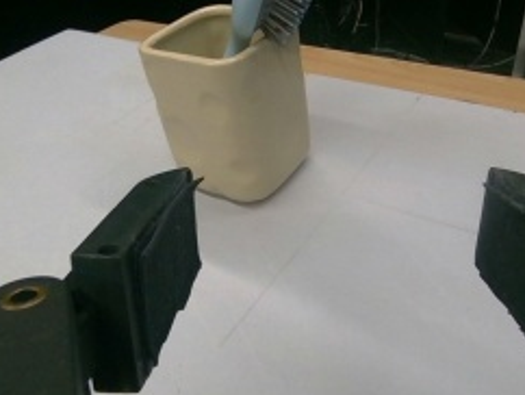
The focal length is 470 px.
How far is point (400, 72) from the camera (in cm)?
49.7
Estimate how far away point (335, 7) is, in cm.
205.7
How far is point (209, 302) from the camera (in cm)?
26.4
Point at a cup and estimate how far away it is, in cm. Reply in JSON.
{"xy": [233, 103], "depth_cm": 26.8}
